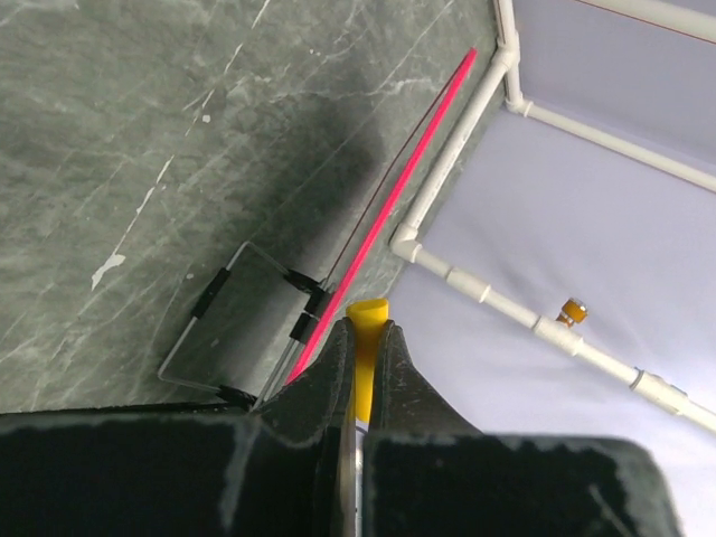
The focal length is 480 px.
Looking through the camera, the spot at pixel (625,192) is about 859 mm away.
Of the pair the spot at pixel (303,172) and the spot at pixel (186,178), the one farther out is the spot at pixel (303,172).
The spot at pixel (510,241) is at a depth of 910 mm.
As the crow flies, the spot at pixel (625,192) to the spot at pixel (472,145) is 297 mm.
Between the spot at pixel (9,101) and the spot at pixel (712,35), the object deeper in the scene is the spot at pixel (712,35).
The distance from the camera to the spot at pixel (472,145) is 908 mm.
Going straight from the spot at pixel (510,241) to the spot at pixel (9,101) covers 802 mm.
